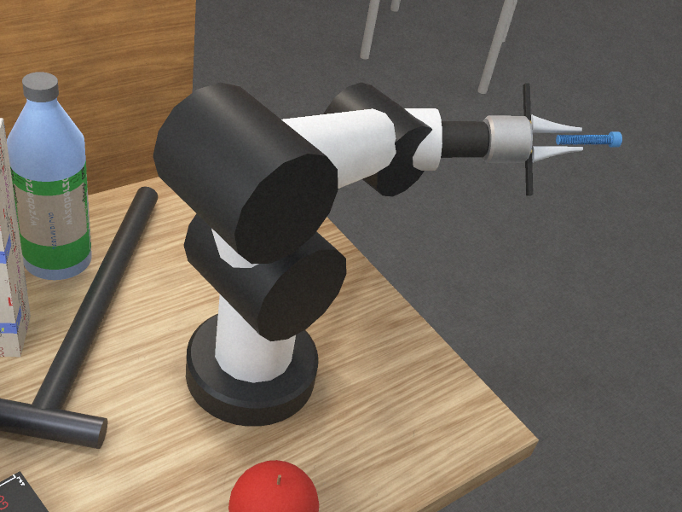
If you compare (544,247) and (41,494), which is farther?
(544,247)

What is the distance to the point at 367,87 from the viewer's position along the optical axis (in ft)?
3.194

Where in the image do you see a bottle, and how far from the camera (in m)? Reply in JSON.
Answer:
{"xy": [49, 183], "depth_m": 0.777}

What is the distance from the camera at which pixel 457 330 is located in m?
1.768

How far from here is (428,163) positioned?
0.967m

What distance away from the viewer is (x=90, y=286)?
0.833m

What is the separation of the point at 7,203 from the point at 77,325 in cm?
14.6

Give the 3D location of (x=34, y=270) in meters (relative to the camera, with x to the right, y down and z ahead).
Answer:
(-0.315, 0.015, 0.855)

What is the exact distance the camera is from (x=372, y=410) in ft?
2.618

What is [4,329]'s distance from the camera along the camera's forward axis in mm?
753

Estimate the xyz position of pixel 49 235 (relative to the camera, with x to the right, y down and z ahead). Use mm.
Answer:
(-287, -21, 818)

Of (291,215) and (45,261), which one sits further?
(45,261)

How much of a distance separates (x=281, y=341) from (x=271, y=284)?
0.350ft

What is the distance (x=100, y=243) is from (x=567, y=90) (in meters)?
2.048

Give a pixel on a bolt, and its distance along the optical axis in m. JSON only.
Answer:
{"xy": [591, 139], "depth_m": 1.004}

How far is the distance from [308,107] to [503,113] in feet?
1.936

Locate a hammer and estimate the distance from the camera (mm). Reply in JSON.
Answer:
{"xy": [78, 346], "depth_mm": 770}

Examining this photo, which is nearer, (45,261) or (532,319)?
(45,261)

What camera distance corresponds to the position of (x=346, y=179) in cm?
77.2

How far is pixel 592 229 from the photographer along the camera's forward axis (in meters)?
2.109
